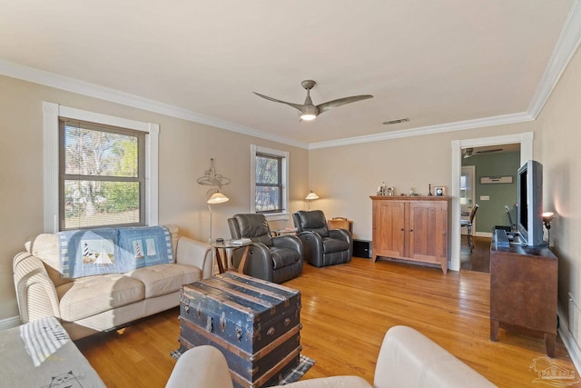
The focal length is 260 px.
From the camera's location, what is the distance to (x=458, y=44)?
216cm

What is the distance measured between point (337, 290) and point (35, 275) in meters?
3.09

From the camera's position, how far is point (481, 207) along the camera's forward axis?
7566 mm

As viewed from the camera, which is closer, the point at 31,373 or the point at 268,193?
the point at 31,373

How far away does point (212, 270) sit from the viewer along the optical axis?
3074mm

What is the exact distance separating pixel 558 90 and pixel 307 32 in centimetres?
258

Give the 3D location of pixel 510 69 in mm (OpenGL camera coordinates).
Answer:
(2166, 1223, -2590)

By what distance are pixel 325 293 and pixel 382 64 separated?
107 inches

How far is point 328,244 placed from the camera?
4.67m

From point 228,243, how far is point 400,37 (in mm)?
2956

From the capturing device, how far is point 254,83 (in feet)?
9.56

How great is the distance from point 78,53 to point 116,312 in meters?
2.32

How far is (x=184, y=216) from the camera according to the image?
3910 mm

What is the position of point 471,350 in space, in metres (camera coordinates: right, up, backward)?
(1.50, -1.29, -2.18)

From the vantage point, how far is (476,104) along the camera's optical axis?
11.8 feet

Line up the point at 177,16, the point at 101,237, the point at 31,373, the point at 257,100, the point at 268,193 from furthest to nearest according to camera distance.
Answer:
the point at 268,193 → the point at 257,100 → the point at 101,237 → the point at 177,16 → the point at 31,373

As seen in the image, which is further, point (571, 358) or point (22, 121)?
point (22, 121)

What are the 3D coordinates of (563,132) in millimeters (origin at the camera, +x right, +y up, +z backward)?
(2546, 576, -2457)

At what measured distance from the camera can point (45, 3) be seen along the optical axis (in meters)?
1.73

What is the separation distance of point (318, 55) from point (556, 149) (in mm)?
2606

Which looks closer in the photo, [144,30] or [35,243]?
[144,30]

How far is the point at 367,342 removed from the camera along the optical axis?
2295 mm

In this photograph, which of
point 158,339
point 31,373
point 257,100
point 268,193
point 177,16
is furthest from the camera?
point 268,193
